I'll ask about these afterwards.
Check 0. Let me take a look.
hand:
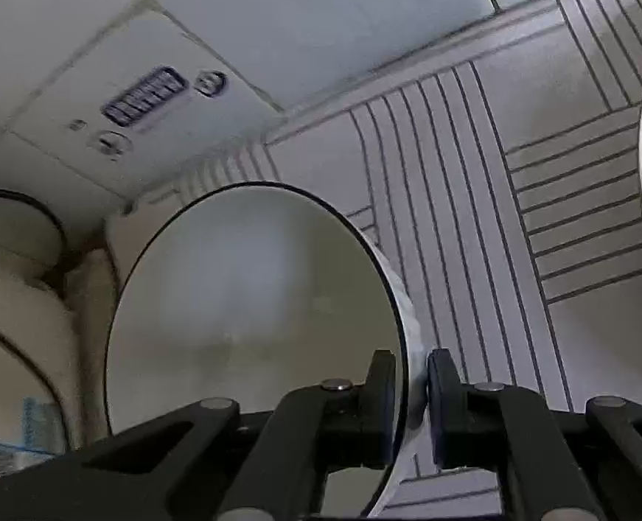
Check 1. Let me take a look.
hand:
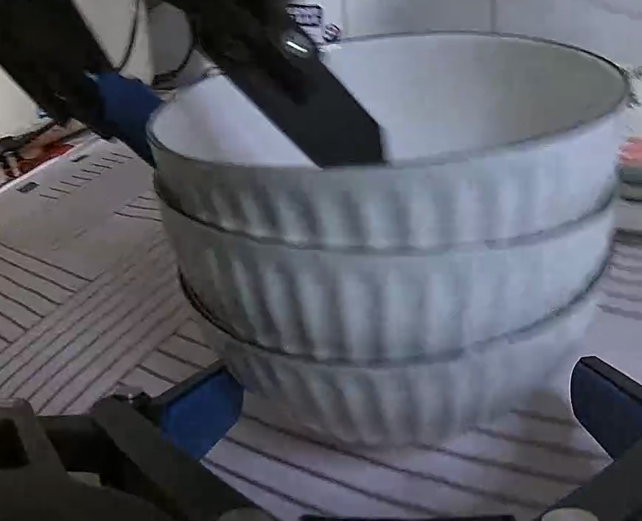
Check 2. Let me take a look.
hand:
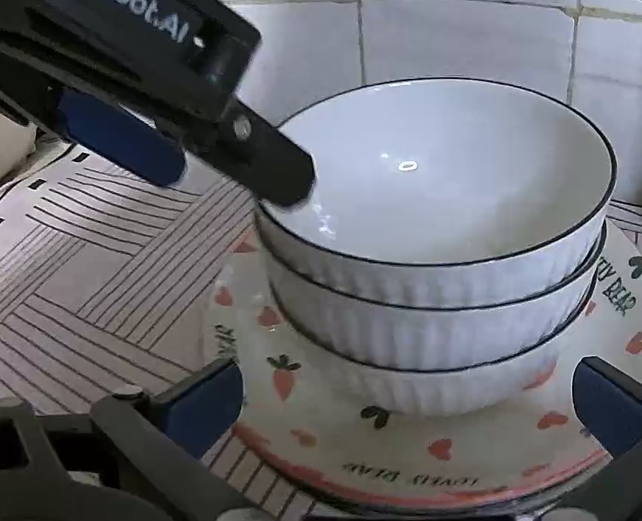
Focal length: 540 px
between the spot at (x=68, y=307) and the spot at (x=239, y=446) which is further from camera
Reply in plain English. The spot at (x=68, y=307) is further away.
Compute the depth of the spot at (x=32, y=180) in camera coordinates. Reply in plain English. Maybe 50.2 cm.
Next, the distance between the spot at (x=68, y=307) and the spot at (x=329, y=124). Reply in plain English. roughly 24.0 cm
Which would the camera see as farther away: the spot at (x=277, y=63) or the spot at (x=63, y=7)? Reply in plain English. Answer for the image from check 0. The spot at (x=277, y=63) is further away.
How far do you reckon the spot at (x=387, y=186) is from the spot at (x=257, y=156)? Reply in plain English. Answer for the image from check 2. Around 9.0 cm.
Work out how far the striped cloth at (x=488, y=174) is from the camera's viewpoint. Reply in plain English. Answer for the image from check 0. 24.1 cm.
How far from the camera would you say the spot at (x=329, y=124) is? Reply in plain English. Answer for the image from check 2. Maybe 21.1 cm.
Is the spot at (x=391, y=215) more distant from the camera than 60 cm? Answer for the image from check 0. No
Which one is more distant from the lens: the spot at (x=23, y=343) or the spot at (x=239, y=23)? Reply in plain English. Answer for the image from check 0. The spot at (x=23, y=343) is farther.
